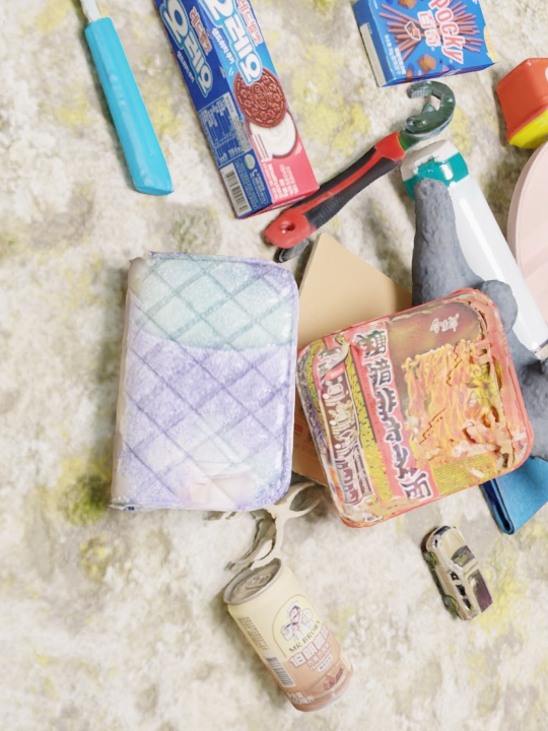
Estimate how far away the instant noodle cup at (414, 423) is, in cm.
79.2
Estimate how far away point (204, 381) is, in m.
0.666
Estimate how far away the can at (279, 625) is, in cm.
74.6
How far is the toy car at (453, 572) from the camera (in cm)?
87.8
